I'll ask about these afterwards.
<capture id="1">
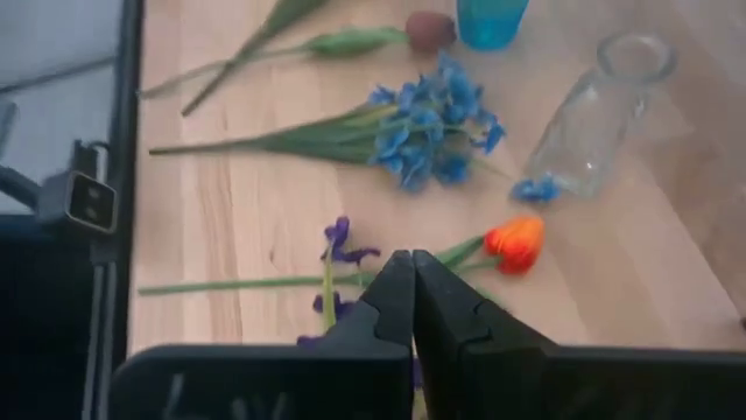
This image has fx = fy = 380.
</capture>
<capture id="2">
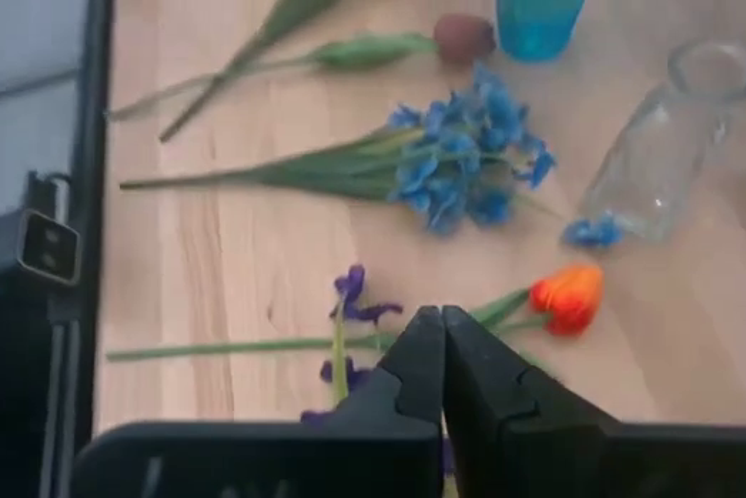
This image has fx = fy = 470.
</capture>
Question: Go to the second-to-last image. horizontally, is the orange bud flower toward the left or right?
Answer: Right.

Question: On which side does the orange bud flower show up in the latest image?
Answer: Right.

